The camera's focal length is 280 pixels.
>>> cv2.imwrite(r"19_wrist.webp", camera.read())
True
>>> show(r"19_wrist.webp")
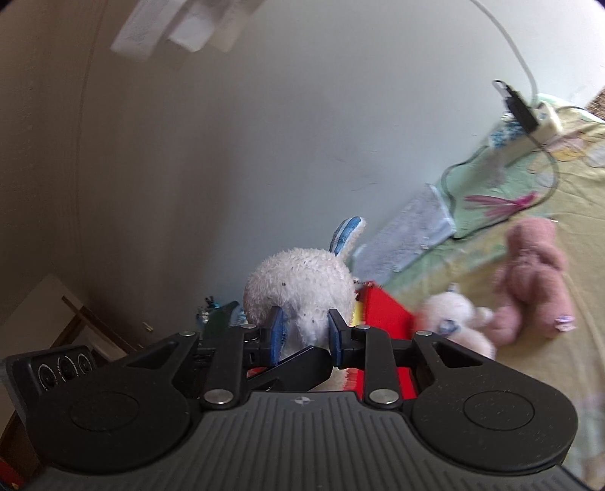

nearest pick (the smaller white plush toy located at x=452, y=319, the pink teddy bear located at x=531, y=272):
The pink teddy bear
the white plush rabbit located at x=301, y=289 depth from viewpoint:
6 inches
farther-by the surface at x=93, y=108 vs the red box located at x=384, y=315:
18 inches
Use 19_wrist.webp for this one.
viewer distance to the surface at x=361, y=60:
21 inches
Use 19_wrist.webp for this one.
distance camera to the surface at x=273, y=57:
23 inches
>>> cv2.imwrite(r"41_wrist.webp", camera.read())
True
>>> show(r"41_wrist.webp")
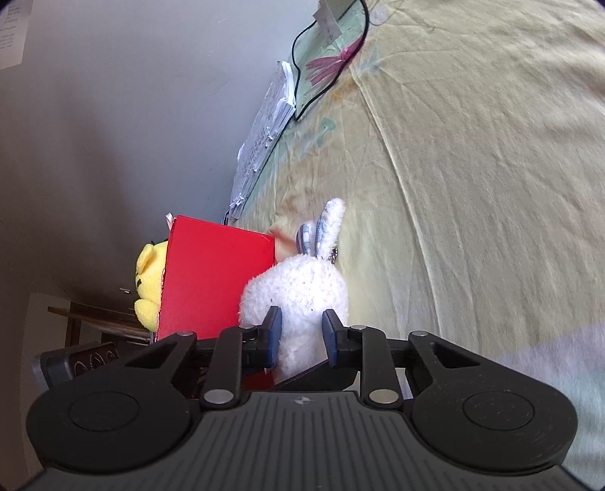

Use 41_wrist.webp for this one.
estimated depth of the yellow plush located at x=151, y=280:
11 inches
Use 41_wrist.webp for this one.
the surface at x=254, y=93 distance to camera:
23 inches
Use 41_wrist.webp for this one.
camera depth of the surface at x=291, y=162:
14 inches
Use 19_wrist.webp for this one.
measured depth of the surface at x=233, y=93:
26 inches
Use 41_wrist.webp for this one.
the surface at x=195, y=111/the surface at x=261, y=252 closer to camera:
The surface at x=261, y=252
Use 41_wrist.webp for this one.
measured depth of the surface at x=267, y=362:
4 inches
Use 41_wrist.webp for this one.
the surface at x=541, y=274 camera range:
3 inches
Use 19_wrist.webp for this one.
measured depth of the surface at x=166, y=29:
12 inches
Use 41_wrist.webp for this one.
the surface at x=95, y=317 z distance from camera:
83 inches
